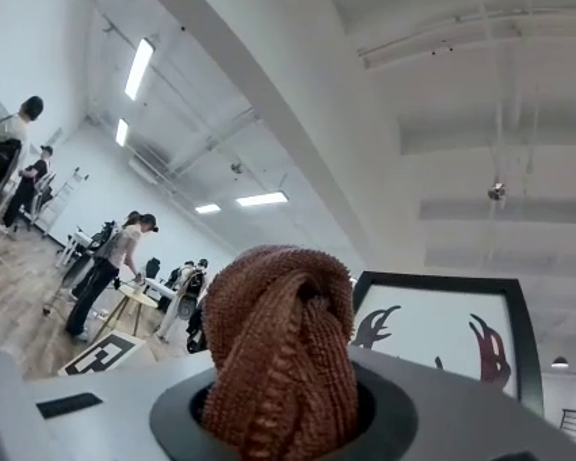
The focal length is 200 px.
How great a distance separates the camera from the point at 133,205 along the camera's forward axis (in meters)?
5.56

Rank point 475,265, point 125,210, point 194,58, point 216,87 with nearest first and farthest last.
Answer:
1. point 194,58
2. point 216,87
3. point 475,265
4. point 125,210

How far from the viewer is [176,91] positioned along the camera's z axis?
3006 millimetres

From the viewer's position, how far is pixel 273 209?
5460 mm

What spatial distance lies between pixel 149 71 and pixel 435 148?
463.0cm

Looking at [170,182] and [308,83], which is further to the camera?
[170,182]

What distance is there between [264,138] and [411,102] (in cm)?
236.9

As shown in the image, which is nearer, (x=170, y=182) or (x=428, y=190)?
(x=428, y=190)

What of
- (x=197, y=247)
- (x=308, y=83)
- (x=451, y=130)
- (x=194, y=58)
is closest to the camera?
(x=308, y=83)

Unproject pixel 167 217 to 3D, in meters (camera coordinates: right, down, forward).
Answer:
(-4.072, -0.457, 6.358)

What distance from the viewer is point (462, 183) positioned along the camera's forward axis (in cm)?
242.8

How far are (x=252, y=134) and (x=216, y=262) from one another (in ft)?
17.89

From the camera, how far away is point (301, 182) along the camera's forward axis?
4.08 metres

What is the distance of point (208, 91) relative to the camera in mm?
2867

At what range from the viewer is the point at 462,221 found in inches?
112.97

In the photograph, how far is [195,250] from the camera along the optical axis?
23.083ft

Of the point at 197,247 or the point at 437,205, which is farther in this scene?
the point at 197,247

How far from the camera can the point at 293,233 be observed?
6246mm

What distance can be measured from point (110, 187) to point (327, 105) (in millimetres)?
6698

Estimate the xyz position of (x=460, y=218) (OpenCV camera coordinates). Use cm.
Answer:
(289.3, -21.7, 286.6)

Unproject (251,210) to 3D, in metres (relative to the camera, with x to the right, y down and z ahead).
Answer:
(-1.084, -0.586, 6.025)

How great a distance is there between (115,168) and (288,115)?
21.916 feet

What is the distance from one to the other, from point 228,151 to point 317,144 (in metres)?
3.29
